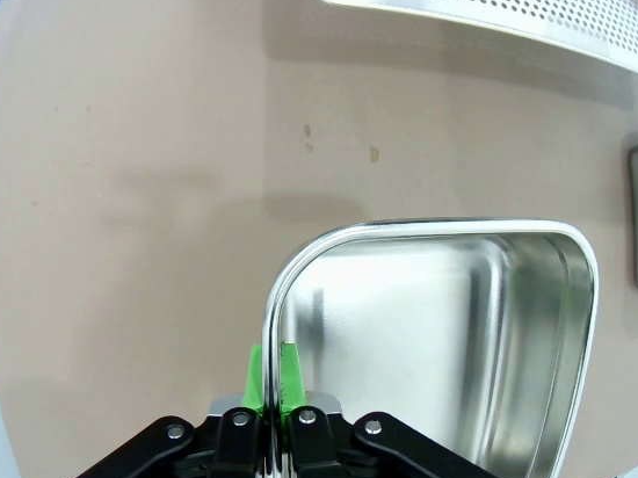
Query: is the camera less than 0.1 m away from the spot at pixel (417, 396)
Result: Nope.
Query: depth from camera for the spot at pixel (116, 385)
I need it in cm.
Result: 33.2 cm.
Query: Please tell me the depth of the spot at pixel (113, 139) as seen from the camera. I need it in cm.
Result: 31.9 cm.
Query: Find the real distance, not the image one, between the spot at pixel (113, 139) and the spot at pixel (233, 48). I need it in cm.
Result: 12.7 cm.
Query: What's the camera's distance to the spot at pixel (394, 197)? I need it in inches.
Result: 13.8 in.
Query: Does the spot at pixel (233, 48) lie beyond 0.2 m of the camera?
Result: Yep.
